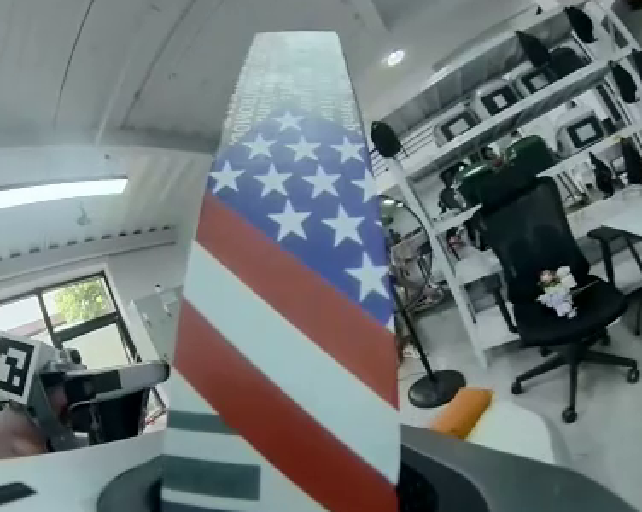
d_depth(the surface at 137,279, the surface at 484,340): 4.9 feet
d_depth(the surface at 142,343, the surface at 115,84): 4.2 feet
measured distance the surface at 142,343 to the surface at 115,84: 9.1 feet
